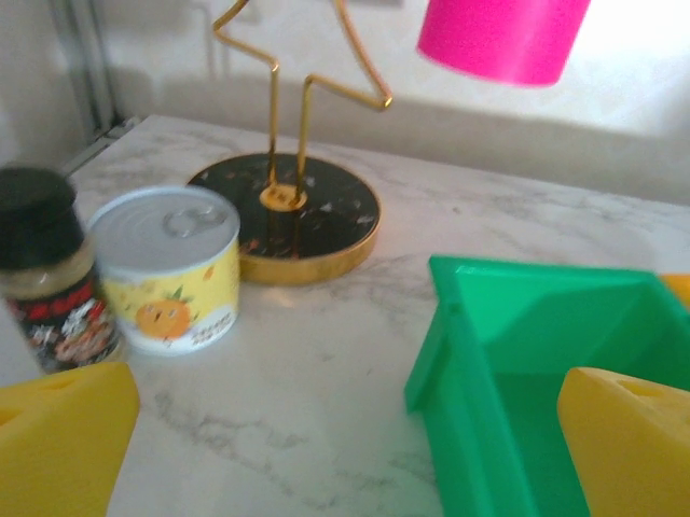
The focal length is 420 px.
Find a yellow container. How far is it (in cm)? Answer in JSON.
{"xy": [166, 239], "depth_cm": 21.4}
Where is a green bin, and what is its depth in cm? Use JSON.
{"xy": [513, 325], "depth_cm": 21.3}
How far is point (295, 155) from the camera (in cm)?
38.1
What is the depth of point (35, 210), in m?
0.152
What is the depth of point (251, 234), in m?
0.289
